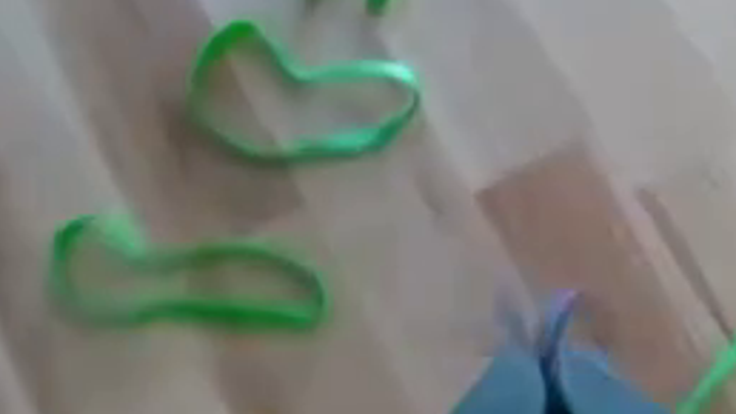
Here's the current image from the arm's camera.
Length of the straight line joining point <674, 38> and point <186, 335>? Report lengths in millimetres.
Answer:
175
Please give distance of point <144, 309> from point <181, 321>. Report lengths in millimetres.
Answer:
10
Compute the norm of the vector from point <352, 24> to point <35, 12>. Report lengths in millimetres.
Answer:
93
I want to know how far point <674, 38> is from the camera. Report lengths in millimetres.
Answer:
290
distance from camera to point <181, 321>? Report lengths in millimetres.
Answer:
255
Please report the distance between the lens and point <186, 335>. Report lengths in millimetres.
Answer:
254
